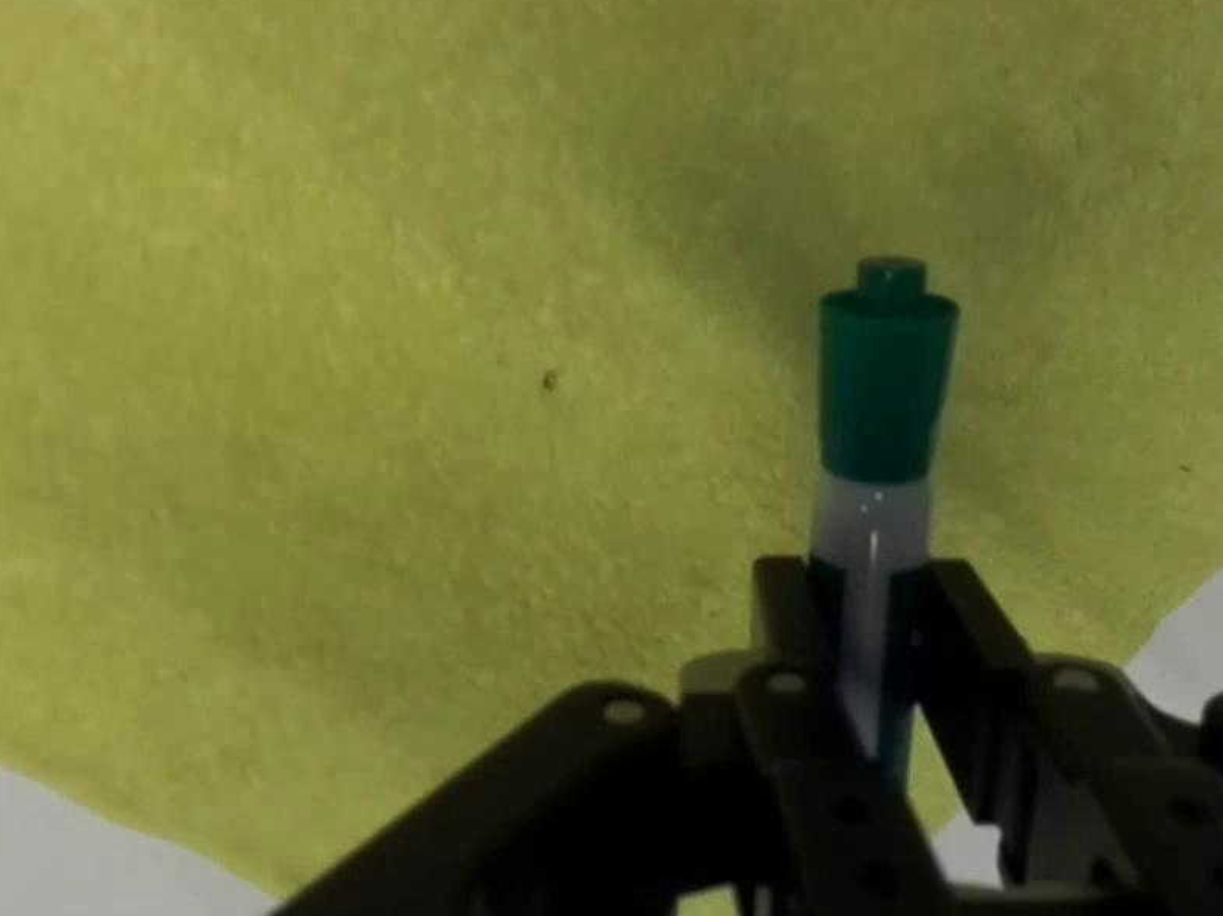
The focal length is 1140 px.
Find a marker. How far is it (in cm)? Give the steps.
Pixel: (887, 322)
Opposite edges: (815, 511), (929, 523)
Size in pixels = sqrt((929 - 815)^2 + (523 - 511)^2) = 115 px
True size: about 1.6 cm
Distance = focal length * true size / size in pixels = 1140 * 1.6 / 115 = 15.9 cm
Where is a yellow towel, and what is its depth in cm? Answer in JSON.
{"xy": [268, 245], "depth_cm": 22.5}
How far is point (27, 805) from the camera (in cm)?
26.2
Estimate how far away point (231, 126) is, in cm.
21.7
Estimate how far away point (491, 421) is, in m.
0.243
